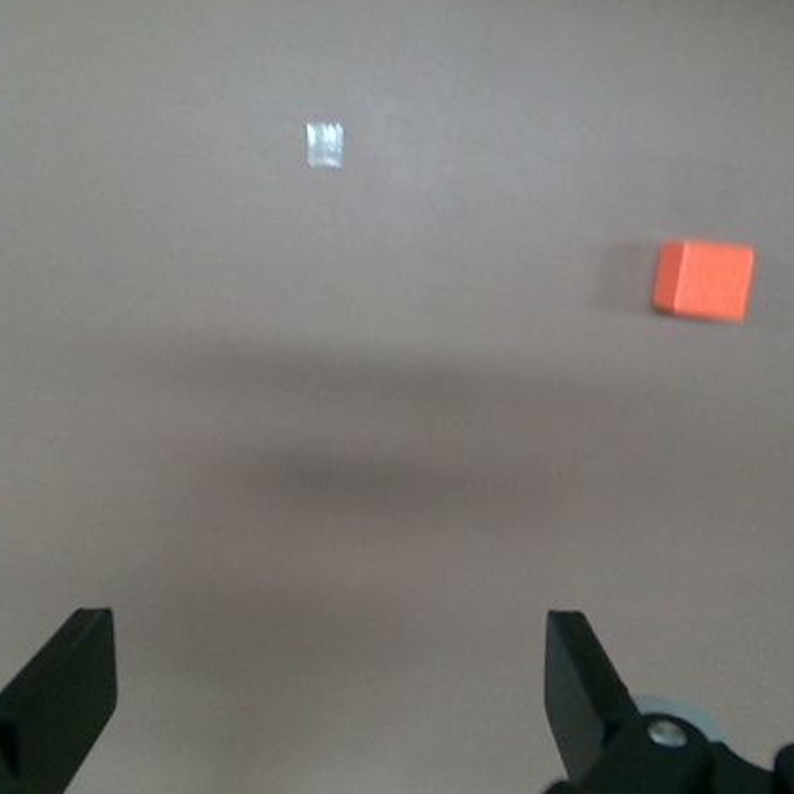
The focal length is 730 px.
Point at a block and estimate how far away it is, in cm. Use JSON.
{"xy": [702, 283], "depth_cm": 50.7}
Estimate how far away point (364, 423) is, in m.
0.58
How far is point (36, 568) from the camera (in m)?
0.61
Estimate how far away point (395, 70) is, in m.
0.53
